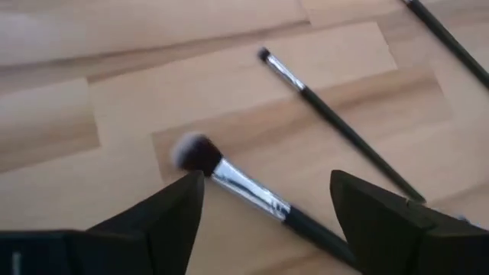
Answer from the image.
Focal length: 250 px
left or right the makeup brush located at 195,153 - Left
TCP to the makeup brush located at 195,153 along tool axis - 1.5 in
